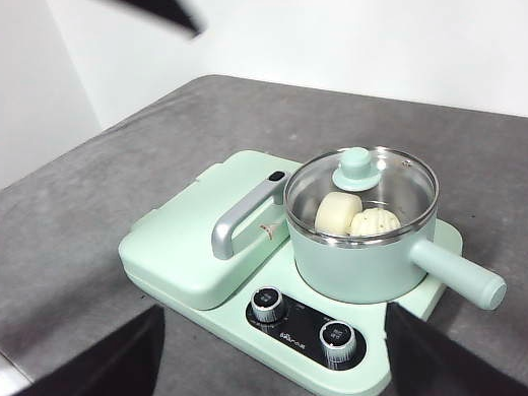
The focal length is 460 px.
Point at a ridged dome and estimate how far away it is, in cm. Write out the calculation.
Pixel: (376, 223)
Edge pixels: (351, 224), (398, 220)
Size in the image = √((398 − 351)² + (224 − 220)²) = 47 px
Actual size ≈ 4.7 cm
Distance = focal length × actual size / size in the image = 460 × 4.7 / 47 = 46.0 cm
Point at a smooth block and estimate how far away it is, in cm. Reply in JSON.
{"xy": [337, 213], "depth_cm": 48.9}
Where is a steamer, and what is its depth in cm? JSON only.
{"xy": [360, 246], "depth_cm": 42.3}
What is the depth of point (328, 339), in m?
0.426
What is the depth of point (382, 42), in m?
0.885
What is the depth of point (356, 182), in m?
0.448
